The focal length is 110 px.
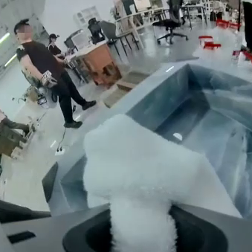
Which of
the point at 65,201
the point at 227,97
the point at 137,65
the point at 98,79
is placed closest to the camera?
the point at 65,201

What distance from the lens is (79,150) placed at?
8.28 inches

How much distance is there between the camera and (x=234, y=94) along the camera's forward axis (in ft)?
0.666

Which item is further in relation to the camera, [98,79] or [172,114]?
[98,79]

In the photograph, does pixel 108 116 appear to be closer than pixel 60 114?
Yes

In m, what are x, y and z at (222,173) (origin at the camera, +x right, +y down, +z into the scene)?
(0.214, 0.100, 0.177)

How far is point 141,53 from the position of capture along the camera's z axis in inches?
87.30

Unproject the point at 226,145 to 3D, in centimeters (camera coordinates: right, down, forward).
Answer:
(24.8, 3.9, 20.9)

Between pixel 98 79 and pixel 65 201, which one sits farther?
pixel 98 79

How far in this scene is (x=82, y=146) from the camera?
213 mm

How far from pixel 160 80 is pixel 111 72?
231.0 cm

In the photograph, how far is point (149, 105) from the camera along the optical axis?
25.2 centimetres

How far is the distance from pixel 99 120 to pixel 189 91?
28.2cm

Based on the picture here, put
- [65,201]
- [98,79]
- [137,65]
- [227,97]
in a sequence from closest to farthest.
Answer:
[65,201]
[227,97]
[137,65]
[98,79]

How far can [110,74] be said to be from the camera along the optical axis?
2262 millimetres

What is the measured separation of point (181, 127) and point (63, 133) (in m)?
2.117

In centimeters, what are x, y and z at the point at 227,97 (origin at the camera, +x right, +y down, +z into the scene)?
(26.3, -8.8, 22.5)

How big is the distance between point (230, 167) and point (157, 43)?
3043 mm

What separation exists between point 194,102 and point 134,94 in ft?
0.671

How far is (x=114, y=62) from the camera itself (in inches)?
82.91

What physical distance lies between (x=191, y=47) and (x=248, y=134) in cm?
218.6

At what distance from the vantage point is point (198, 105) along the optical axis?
0.302 metres

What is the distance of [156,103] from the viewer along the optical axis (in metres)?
0.261
